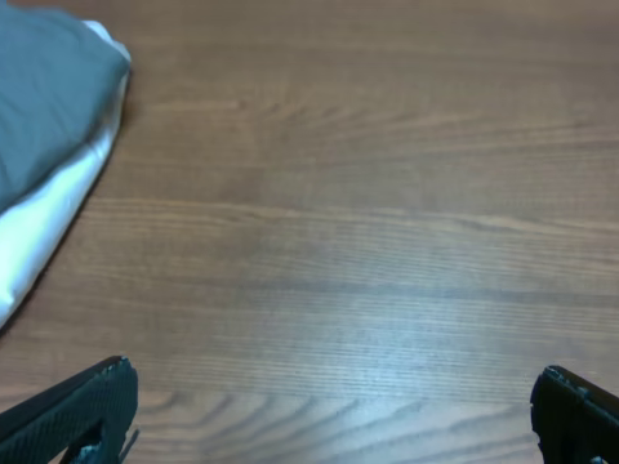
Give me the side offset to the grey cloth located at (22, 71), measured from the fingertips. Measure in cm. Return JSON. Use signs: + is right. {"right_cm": -24.8}
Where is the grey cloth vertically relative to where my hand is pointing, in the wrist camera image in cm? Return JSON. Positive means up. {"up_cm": 4.3}
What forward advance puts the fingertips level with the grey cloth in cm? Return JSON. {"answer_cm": 27.7}
